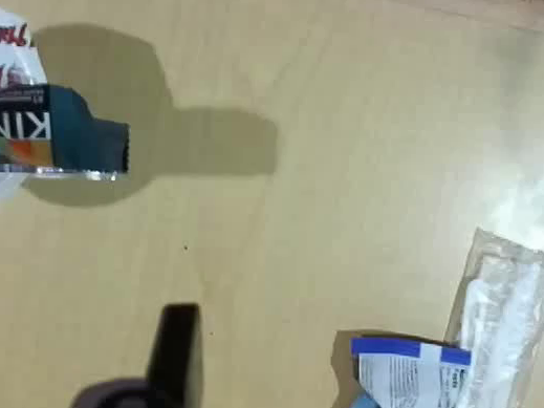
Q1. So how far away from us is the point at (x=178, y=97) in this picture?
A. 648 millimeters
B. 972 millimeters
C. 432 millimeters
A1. C

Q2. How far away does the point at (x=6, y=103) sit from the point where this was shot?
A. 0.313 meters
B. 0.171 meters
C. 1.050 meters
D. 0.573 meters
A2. A

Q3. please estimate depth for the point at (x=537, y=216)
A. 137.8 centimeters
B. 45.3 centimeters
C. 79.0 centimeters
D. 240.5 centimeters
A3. B

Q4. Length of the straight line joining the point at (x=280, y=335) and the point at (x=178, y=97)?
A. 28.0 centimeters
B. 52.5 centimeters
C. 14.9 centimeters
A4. C

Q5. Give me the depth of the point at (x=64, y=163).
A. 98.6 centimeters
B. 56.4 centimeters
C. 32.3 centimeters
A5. C

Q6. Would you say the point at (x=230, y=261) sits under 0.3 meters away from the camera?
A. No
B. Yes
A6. A

